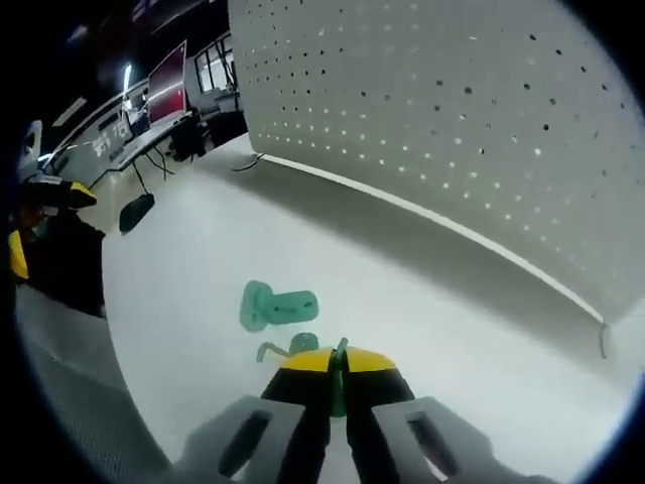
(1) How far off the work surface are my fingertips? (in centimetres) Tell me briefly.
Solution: The tool tip's height over the work surface is 2.8 cm.
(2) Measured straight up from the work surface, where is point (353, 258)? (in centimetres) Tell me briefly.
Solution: Relative to the work surface, the height of point (353, 258) is 0.0 cm.
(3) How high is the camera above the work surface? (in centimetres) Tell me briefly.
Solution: The camera is 16.1 cm above the work surface.
